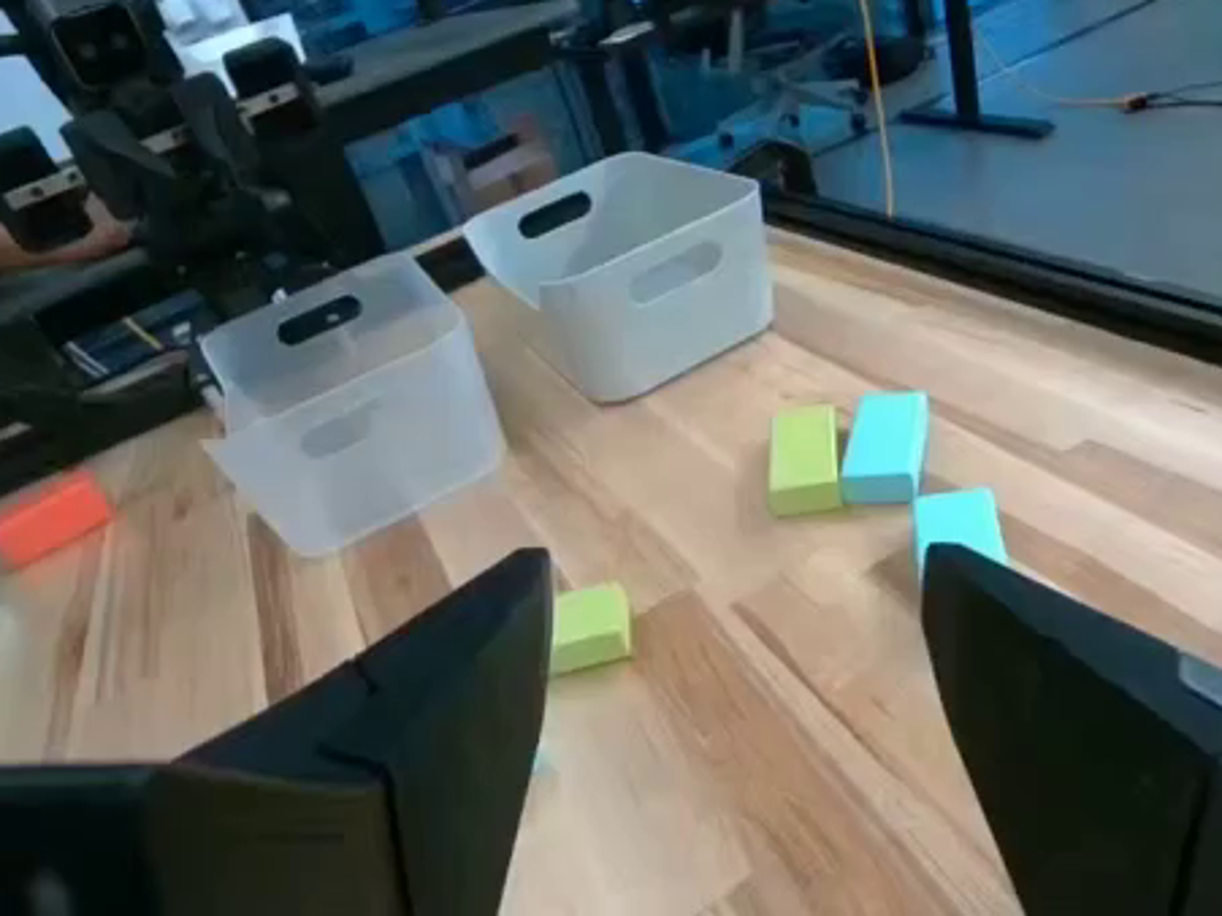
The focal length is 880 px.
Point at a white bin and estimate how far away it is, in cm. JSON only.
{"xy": [662, 315], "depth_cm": 48.1}
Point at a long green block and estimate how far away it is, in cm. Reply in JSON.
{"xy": [806, 426], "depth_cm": 40.1}
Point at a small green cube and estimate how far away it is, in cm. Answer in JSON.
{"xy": [589, 619], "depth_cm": 33.5}
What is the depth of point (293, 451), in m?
0.419
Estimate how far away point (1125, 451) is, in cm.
34.8
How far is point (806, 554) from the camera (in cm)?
35.2
